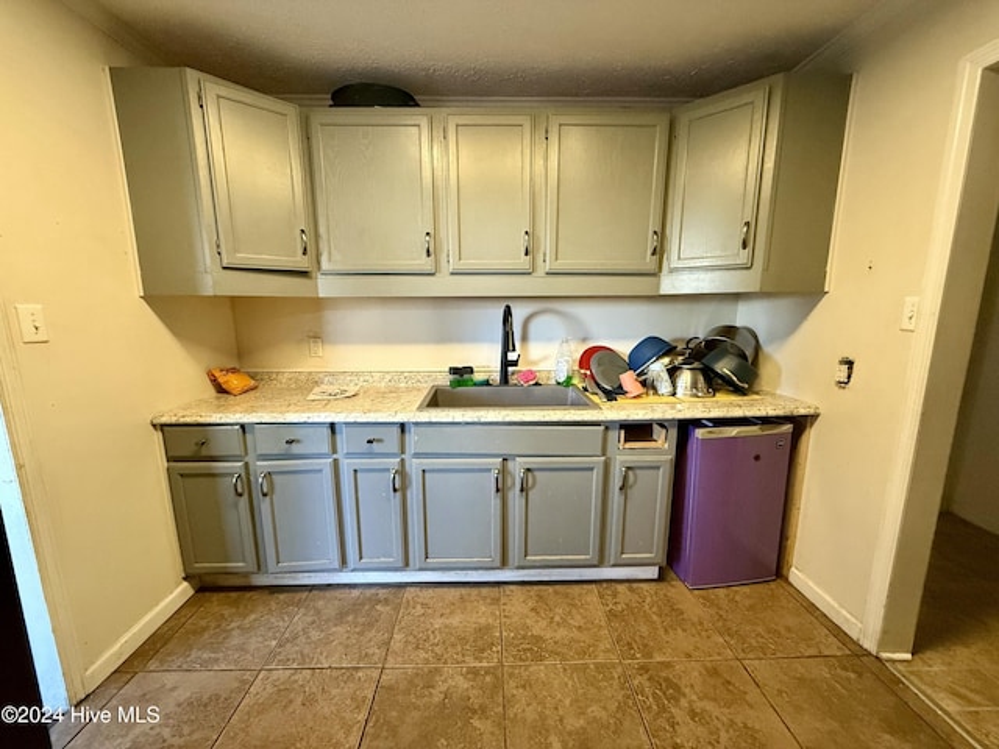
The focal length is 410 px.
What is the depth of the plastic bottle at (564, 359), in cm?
228.1
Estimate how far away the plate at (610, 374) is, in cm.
208.6
